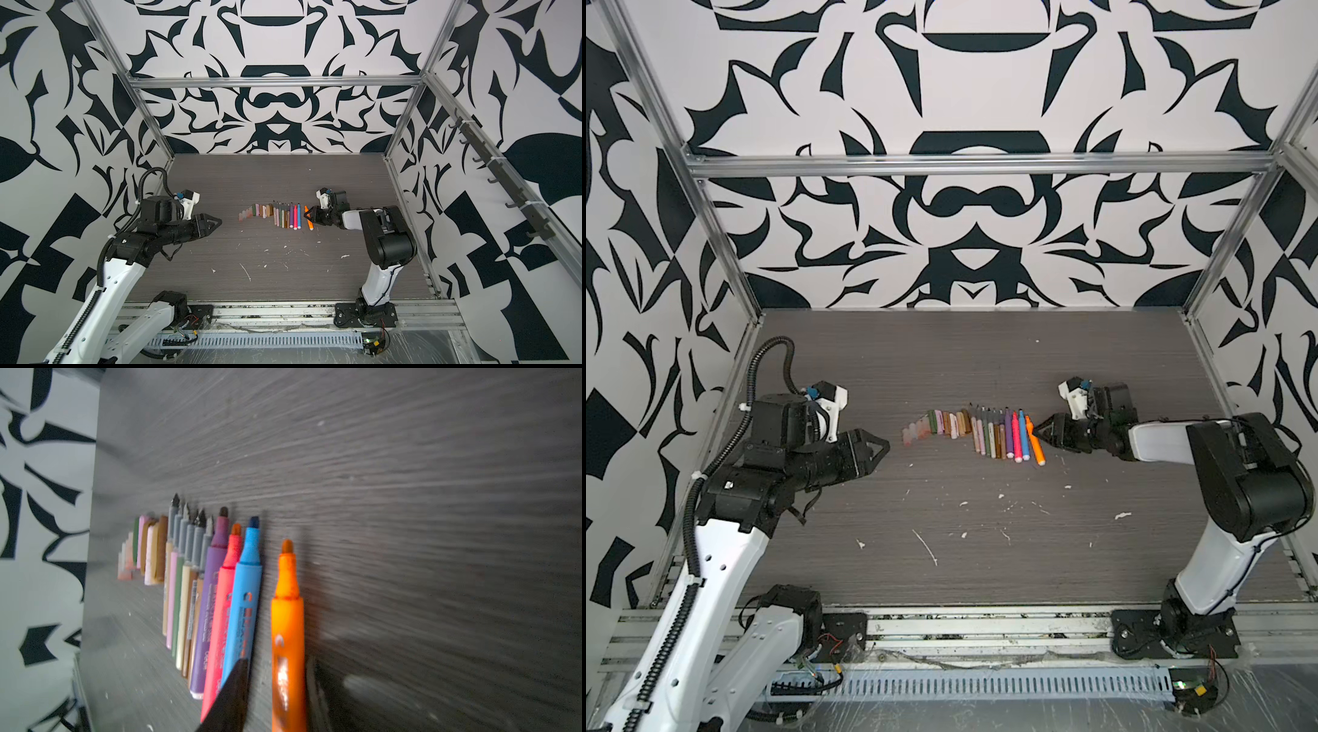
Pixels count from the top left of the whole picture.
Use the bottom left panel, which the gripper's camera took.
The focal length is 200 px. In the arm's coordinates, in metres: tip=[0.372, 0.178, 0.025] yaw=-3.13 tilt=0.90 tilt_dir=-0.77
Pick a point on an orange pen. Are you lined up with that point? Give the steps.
Orange pen: pixel (288, 620)
Going straight down, the gripper lands at: (277, 668)
Offset right in the picture ≈ 0.009 m
Offset up in the picture ≈ 0.022 m
Picture right, in the arm's axes = (cos(yaw), sin(yaw)) = (cos(-3.13), sin(-3.13)) = (-1.000, -0.012)
Picture up, in the arm's axes = (-sin(yaw), cos(yaw)) = (0.012, -1.000)
Move = offset right * picture right + offset up * picture up = 0.009 * (-1.000, -0.012) + 0.022 * (0.012, -1.000) = (-0.009, -0.022) m
New position = tip + move = (0.372, 0.178) + (-0.009, -0.022) = (0.363, 0.156) m
Distance to move = sqrt((-0.009)^2 + (-0.022)^2) = 0.024 m
Lined up (within 0.02 m)? 0.024 >= 0.02, so no
